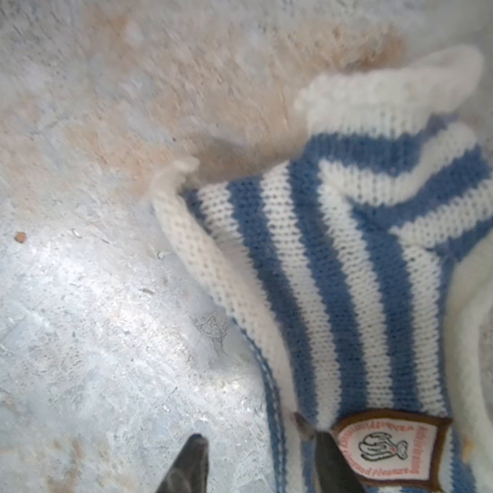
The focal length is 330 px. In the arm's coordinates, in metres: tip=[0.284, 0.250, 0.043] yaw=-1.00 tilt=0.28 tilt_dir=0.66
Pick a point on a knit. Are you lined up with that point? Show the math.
Knit: at (358, 254)
Where the gripper would land: (251, 396)
Gap right in the picture ≈ 0.033 m
Gap up in the picture ≈ 0.050 m
Picture right, in the arm's axes = (cos(yaw), sin(yaw)) = (cos(-1.00), sin(-1.00)) = (0.540, -0.841)
Picture up, in the arm's axes = (-sin(yaw), cos(yaw)) = (0.841, 0.540)
Move = gap right · picture right + gap up · picture up = 0.033 · (0.540, -0.841) + 0.050 · (0.841, 0.540) = (0.060, -0.001) m
Goal = tip + move = (0.284, 0.250) + (0.060, -0.001) = (0.344, 0.249) m
Length of the move = √(0.060² + (-0.001)²) = 0.060 m
Lined up (within 0.02 m)? 0.060 ≥ 0.02, so no
